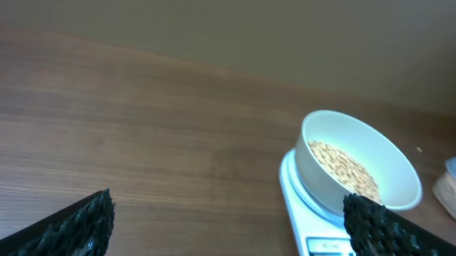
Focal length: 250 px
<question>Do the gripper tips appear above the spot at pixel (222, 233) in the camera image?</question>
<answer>Yes</answer>
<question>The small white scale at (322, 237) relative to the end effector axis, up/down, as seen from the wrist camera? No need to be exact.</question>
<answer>0.20 m down</answer>
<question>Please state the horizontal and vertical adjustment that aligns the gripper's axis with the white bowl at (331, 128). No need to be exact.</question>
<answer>0.15 m right / 0.12 m down</answer>
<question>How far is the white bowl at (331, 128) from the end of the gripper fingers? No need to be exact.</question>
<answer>0.34 m</answer>
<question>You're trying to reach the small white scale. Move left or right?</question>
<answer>Right</answer>
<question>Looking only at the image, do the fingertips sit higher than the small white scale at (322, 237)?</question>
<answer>Yes</answer>
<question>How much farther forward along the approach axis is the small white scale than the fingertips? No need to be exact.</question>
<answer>0.14 m</answer>
